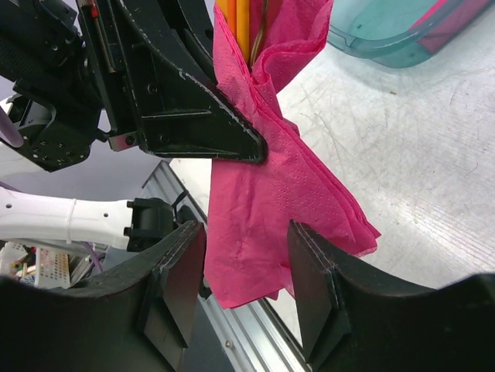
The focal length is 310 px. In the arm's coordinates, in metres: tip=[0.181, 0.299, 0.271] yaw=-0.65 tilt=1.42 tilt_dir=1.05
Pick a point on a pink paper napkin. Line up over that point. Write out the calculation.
Pink paper napkin: at (255, 199)
Where the gripper would land: (266, 235)
Offset right in the image ≈ 0.002 m
Offset up in the image ≈ 0.017 m
Image right, in the arm's axes = (cos(yaw), sin(yaw)) = (cos(-0.65), sin(-0.65)) = (0.796, -0.605)
Image up, in the arm's axes = (-sin(yaw), cos(yaw)) = (0.605, 0.796)
Move = offset right × image right + offset up × image up = 0.002 × (0.796, -0.605) + 0.017 × (0.605, 0.796) = (0.012, 0.012) m
Goal = tip + move = (0.181, 0.299) + (0.012, 0.012) = (0.193, 0.311) m
Length of the move = √(0.012² + 0.012²) = 0.017 m
Lined up before the move (within 0.02 m)? 0.017 < 0.02, so yes
